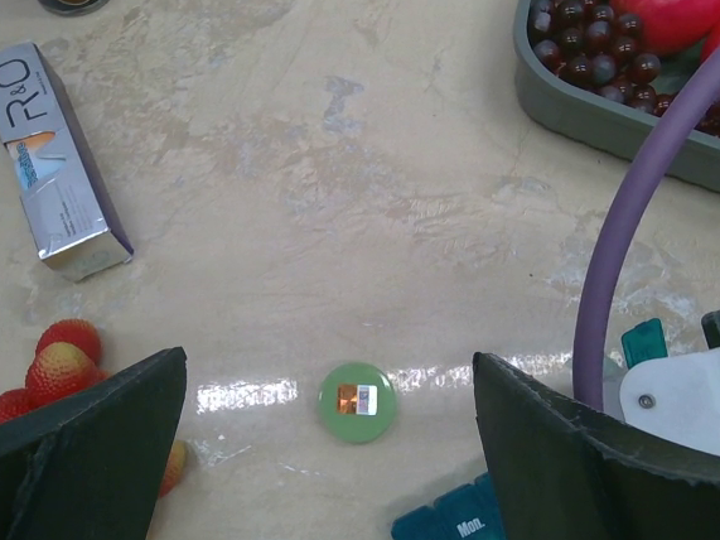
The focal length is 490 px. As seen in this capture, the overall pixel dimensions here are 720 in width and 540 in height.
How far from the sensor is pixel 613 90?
13.42 inches

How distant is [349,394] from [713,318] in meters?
0.193

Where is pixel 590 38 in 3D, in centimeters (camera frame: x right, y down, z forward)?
(16.7, -16.7, 35.8)

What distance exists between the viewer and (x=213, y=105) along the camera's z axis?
1.327 ft

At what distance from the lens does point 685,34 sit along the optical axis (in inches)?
14.52

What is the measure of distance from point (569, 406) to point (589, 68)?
326 millimetres

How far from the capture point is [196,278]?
13.83 inches

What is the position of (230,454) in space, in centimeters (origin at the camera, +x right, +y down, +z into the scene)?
(-8.3, 11.8, 30.9)

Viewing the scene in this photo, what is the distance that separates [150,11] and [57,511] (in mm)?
472

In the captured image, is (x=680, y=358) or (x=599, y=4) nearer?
(x=680, y=358)

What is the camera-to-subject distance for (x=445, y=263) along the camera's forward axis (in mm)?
355

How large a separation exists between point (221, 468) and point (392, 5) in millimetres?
403

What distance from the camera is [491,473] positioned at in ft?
0.417

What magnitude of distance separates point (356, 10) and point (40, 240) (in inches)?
12.56

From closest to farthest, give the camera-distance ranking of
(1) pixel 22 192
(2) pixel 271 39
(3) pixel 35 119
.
(1) pixel 22 192 → (3) pixel 35 119 → (2) pixel 271 39

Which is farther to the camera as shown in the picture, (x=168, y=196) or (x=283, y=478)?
(x=168, y=196)

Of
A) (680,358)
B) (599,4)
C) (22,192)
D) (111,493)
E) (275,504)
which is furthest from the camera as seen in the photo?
(599,4)

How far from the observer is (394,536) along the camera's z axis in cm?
27.2

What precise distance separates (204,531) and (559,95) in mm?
363

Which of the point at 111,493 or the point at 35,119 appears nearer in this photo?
the point at 111,493

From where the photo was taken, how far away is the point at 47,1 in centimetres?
42.6

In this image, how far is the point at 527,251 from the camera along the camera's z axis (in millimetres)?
357

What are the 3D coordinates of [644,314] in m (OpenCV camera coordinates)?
(0.198, 0.031, 0.340)
